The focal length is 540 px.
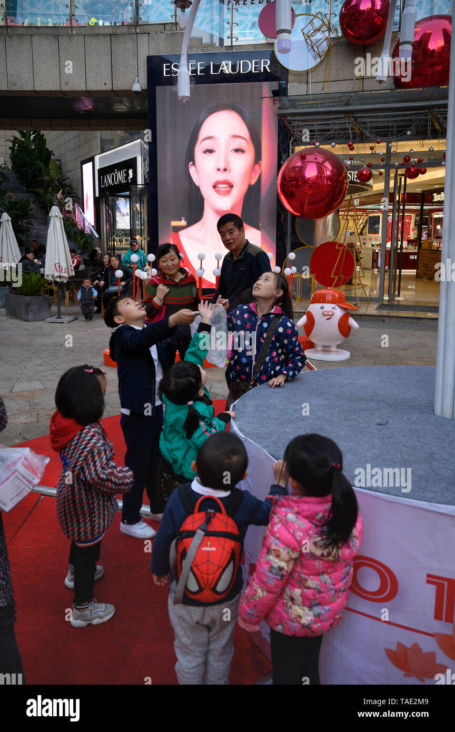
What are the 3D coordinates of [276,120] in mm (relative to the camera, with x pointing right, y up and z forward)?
(1077, 5361, 11797)

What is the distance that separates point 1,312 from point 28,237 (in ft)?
32.2

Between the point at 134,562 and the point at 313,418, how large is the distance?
1.28 m

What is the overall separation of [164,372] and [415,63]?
7.48 metres

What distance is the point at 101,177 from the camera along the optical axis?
76.1 ft

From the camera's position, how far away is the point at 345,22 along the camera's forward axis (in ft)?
33.9

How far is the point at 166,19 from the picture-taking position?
12.5m

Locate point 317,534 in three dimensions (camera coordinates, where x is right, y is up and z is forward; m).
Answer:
(0.29, -0.53, 1.70)

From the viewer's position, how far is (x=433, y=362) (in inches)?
308

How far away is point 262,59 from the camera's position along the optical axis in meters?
11.8

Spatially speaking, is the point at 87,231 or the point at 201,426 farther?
the point at 87,231

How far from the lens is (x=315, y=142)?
331 inches

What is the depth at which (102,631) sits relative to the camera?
8.04ft

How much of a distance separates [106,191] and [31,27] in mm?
9855

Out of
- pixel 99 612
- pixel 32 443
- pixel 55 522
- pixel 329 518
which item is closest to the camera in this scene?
pixel 329 518

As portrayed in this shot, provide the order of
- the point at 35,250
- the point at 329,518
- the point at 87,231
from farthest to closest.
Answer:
the point at 87,231 > the point at 35,250 > the point at 329,518

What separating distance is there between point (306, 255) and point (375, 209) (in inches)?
238

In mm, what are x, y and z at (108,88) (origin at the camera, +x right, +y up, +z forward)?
(-2850, 6638, 12891)

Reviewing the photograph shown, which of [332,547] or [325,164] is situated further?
[325,164]

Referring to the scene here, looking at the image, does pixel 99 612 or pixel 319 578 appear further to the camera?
pixel 99 612

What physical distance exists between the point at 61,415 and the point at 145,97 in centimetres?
1297

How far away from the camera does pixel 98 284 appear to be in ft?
41.5

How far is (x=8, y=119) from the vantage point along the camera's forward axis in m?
16.1
